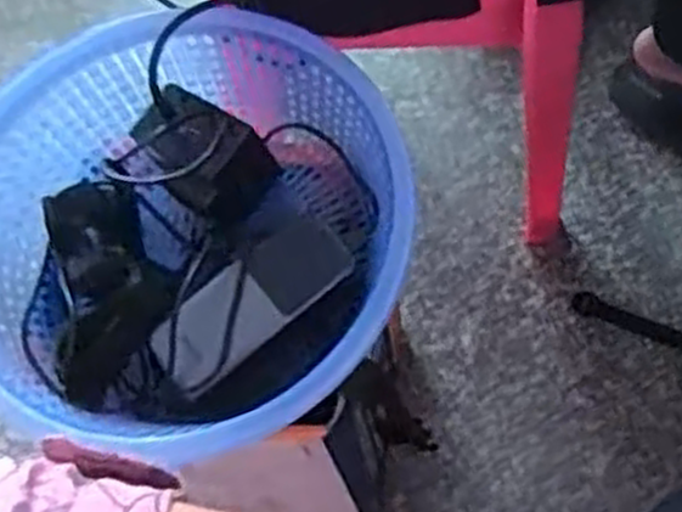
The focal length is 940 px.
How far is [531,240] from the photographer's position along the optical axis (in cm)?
99.3

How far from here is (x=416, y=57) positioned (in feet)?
3.689

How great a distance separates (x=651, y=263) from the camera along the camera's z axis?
3.169 feet

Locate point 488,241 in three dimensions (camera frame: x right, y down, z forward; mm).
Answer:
(158, -15, 999)

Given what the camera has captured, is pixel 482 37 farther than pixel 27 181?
Yes

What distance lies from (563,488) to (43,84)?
0.572 metres

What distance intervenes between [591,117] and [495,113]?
11.3 centimetres

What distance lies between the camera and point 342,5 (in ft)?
2.319

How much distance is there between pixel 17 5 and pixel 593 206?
0.741 metres

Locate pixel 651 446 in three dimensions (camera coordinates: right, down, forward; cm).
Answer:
(29.3, 18.1, 88.0)

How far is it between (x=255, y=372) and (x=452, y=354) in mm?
386

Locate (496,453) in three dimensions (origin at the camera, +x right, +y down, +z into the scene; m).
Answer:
(0.150, 0.185, 0.907)

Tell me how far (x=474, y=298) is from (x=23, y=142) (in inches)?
19.34

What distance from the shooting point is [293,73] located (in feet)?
2.099

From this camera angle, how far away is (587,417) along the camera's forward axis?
0.906 m

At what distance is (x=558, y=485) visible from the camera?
88.4 centimetres

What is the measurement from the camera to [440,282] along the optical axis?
38.82 inches

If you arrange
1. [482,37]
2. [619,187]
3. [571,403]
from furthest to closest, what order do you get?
[619,187], [571,403], [482,37]

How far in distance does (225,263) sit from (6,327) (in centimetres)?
13.2

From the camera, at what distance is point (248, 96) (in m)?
0.660

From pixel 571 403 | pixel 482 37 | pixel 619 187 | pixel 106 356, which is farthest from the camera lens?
pixel 619 187

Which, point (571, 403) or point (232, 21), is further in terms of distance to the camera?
point (571, 403)
